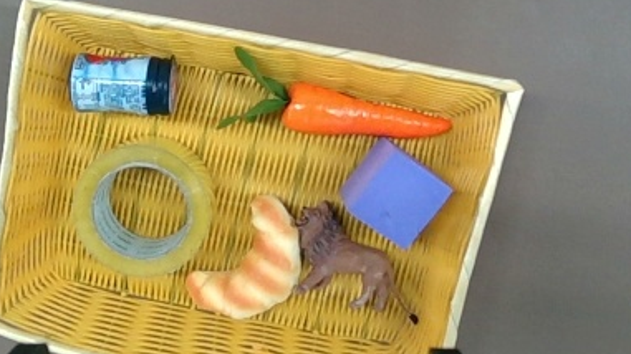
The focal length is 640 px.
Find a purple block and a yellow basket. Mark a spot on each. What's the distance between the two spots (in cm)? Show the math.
Purple block: pixel (391, 194), depth ≈ 49.7 cm
Yellow basket: pixel (313, 351), depth ≈ 55.6 cm
Offset across the image ≈ 15.4 cm
Depth offset = 55.6 - 49.7 = 5.9 cm
Straight-line distance = √(offset across the image² + depth offset²) = √(15.4² + 5.9²) = 16.5 cm
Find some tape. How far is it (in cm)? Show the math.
Position in the image: (126, 252)
Edges: (73, 206), (211, 206)
Span in pixels = 211 - 73 = 138 px
Actual span ≈ 11.1 cm
Depth = focal length × actual span / span in pixels = 640 × 11.1 / 138 = 51.5 cm
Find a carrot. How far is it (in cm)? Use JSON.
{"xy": [313, 110], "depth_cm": 51.6}
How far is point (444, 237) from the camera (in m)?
0.529
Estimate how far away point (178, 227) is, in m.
0.570
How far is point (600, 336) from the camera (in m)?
0.576
